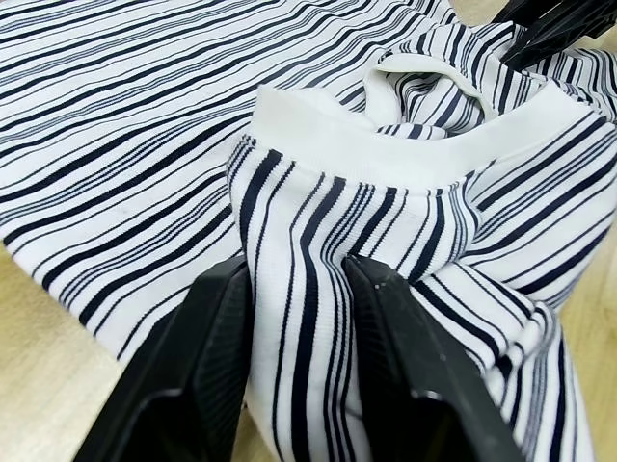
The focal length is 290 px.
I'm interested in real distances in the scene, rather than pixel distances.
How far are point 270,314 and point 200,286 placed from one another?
0.78 inches

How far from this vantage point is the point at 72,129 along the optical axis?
0.128 m

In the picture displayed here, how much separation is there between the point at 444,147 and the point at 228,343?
10.8 centimetres

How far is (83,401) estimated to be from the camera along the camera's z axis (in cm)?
8.7

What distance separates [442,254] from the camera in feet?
0.334

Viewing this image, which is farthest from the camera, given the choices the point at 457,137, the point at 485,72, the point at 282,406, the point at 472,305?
the point at 485,72

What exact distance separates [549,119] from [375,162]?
81 mm

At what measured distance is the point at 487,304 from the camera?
95 mm

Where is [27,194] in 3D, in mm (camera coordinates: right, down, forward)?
(-106, -20, 108)

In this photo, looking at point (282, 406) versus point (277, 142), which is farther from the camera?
point (277, 142)

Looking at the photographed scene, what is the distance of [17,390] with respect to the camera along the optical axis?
86 millimetres

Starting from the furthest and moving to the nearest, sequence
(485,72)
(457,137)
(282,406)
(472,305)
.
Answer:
1. (485,72)
2. (457,137)
3. (472,305)
4. (282,406)

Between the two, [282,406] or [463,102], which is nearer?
[282,406]

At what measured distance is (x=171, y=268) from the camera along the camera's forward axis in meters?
0.093

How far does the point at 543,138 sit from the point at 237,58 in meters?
0.161

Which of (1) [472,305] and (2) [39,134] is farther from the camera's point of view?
(2) [39,134]

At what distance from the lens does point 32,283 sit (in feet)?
0.314

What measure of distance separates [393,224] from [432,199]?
2.0cm

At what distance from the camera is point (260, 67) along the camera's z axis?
0.169m

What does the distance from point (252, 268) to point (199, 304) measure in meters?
0.022

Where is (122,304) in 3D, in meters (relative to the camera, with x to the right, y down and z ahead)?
(-0.060, 0.019, 0.094)

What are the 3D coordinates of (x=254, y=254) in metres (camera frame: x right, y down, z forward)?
(-0.017, 0.002, 0.088)

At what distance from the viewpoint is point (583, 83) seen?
206 mm
